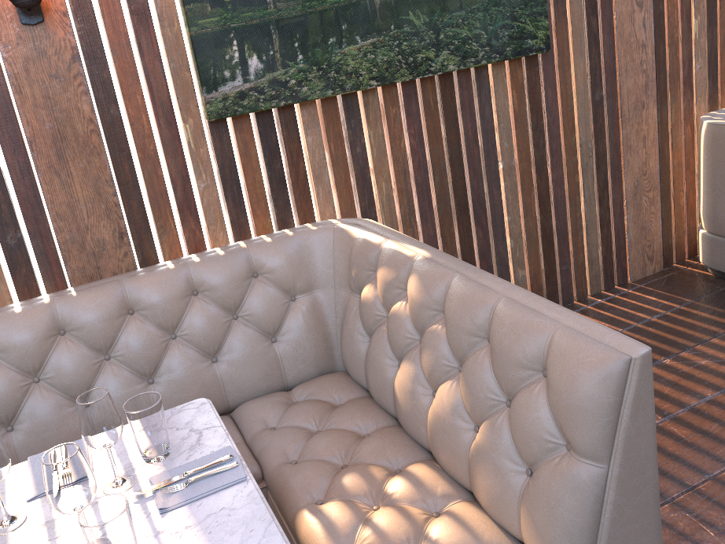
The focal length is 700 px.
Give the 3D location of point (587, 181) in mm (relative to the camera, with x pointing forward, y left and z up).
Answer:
(3582, -1174, 473)

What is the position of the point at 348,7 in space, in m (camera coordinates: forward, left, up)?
(2.75, 0.06, 1.07)

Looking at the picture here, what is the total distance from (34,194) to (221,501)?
1.52m

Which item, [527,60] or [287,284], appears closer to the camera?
[287,284]

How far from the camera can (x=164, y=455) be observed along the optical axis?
1.77 m

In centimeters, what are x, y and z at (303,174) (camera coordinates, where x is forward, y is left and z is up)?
(294, 25, 42)

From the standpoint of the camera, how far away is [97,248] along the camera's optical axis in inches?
105

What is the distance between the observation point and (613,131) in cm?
357

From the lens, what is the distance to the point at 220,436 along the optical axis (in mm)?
1834

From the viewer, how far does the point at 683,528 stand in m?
2.18

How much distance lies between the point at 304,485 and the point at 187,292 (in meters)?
0.88

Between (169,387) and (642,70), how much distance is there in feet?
9.11

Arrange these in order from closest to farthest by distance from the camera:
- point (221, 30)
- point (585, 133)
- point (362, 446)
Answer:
1. point (362, 446)
2. point (221, 30)
3. point (585, 133)

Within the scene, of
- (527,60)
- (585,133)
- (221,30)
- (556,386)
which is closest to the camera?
(556,386)

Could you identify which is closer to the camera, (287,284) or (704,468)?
(704,468)

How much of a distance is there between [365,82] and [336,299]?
91 cm

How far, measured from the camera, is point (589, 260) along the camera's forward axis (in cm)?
372

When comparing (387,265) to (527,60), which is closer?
(387,265)

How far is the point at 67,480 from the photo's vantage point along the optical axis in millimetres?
1393

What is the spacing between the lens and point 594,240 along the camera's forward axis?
370 cm

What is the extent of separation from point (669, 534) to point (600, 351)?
963 mm

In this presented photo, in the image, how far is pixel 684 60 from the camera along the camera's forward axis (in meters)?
3.65

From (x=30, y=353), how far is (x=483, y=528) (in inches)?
63.7
